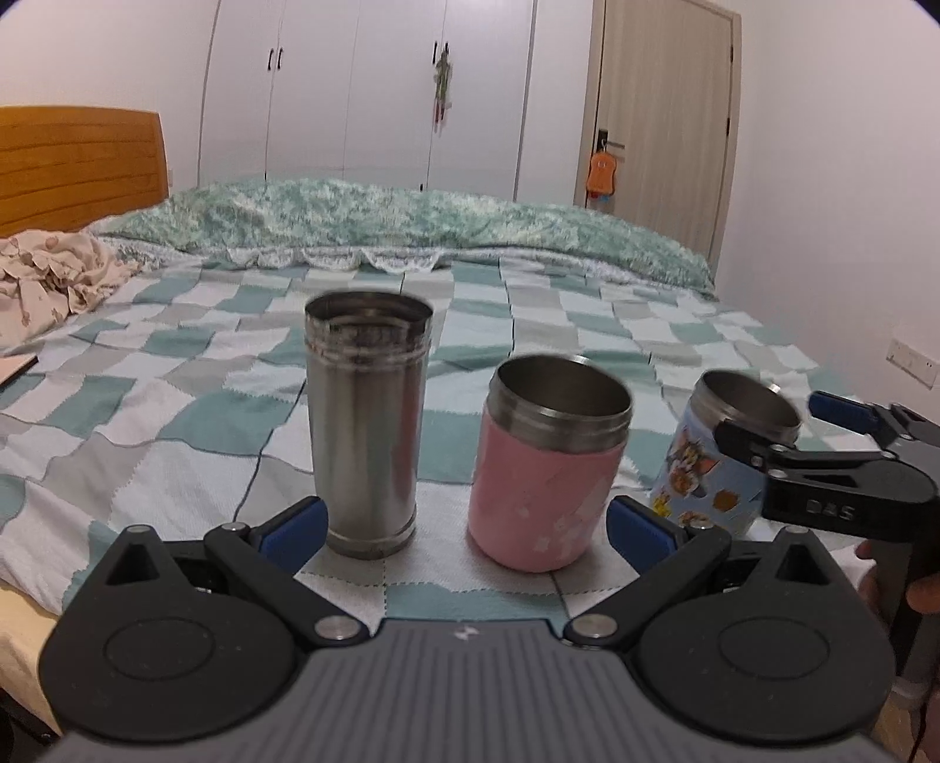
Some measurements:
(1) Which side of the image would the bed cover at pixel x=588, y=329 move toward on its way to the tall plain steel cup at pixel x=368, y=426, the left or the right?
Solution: left
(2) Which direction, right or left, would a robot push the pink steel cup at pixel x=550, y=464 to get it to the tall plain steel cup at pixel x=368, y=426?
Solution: left
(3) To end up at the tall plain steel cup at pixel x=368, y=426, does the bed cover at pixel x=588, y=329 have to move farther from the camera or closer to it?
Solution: closer
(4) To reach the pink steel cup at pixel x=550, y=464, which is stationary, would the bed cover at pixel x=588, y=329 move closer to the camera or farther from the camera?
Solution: closer
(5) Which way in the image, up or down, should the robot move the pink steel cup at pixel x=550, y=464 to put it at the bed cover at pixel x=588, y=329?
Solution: up
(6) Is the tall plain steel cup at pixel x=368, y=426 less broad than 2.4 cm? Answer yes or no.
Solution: no
